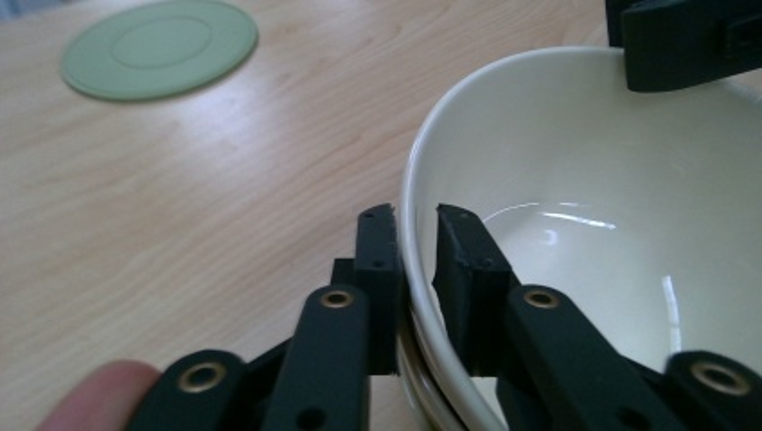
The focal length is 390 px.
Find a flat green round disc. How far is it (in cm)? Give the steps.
Location: (160, 47)
Endpoints: (64, 63), (258, 36)
Size in the image = √((258 - 64)² + (63 - 36)²) = 196 px
Real size ≈ 15.5 cm
Depth = focal length × real size / size in the image = 390 × 15.5 / 196 = 30.8 cm
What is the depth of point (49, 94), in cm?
29.6
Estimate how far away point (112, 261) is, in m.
0.21
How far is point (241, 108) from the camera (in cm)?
28.7
